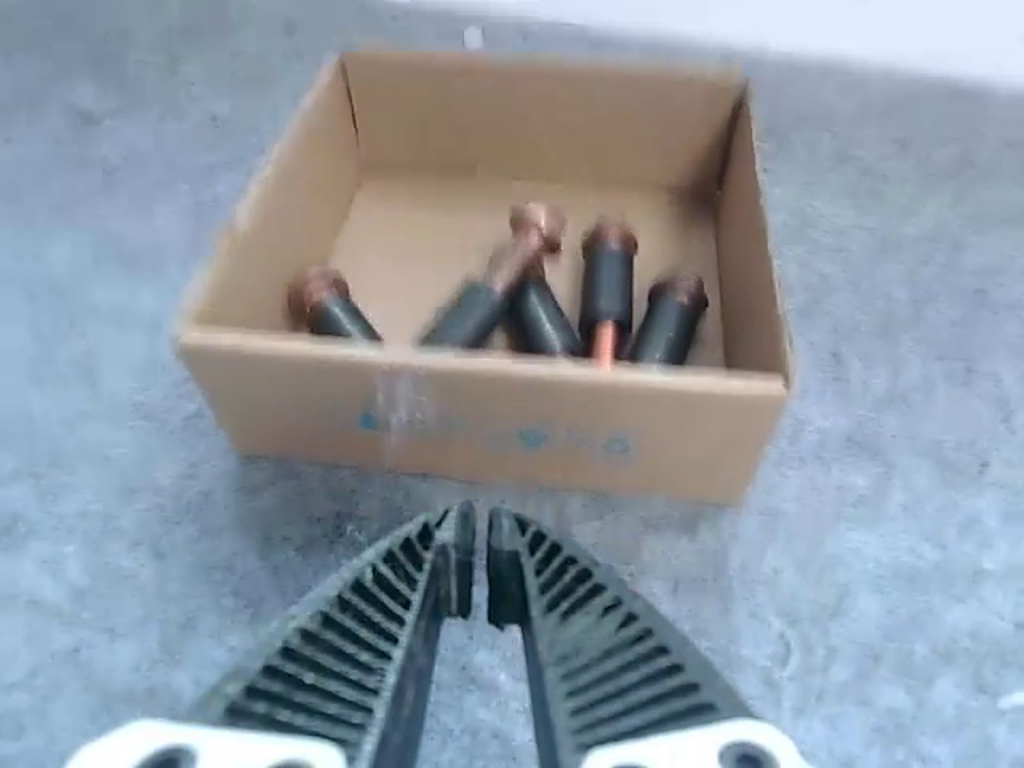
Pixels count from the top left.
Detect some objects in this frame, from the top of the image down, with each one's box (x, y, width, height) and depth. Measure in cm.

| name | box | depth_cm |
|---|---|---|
| cardboard box | [178, 51, 612, 451] | 30.4 |
| black copper cylinder | [579, 219, 58, 138] | 25.4 |
| black copper cylinder | [502, 262, 80, 95] | 23.2 |
| black copper cylinder | [286, 266, 95, 76] | 23.4 |
| black copper cylinder | [629, 275, 80, 90] | 22.8 |
| black copper cylinder | [419, 282, 90, 67] | 22.7 |

